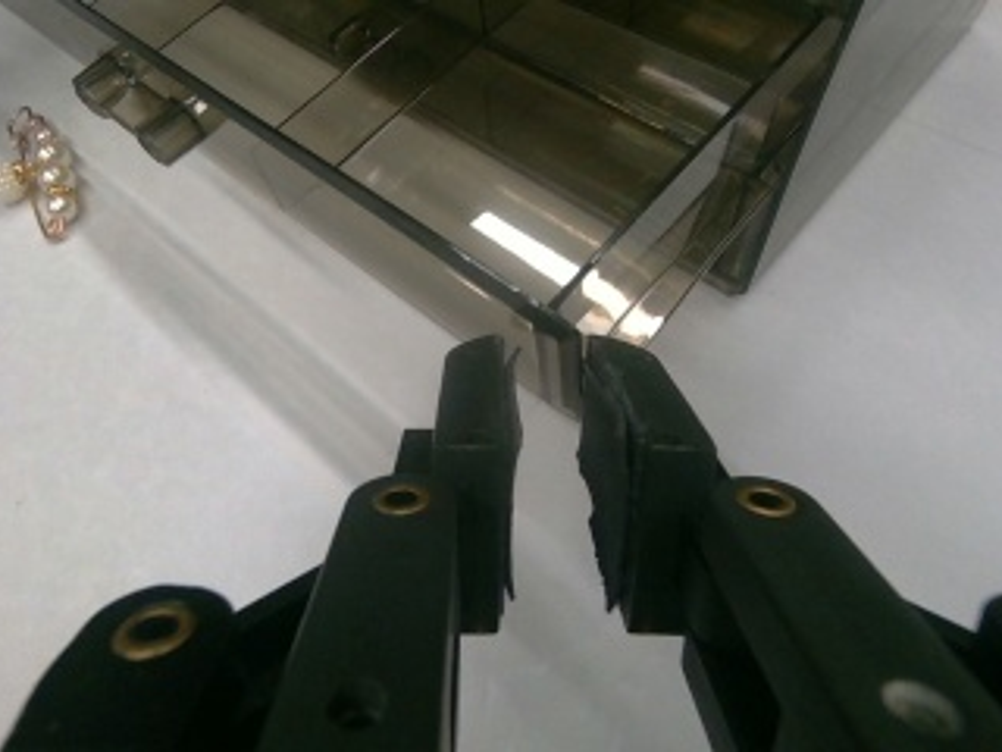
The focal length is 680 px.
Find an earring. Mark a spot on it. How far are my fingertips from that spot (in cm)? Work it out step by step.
Where the fingertips would meet: at (544, 415), depth ≈ 11.2 cm
Earring: at (36, 177), depth ≈ 19.7 cm
Forward = object depth - fingertip depth = 19.7 - 11.2 = 8.5 cm
Right of the fingertips ≈ -14.1 cm
Down from the fingertips ≈ -6.4 cm
Total distance = √(forward² + right² + down²) = √(8.5² + (-14.1)² + (-6.4)²) = 17.7 cm
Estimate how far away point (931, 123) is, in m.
0.188
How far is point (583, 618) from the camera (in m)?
0.130
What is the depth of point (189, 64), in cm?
22.6
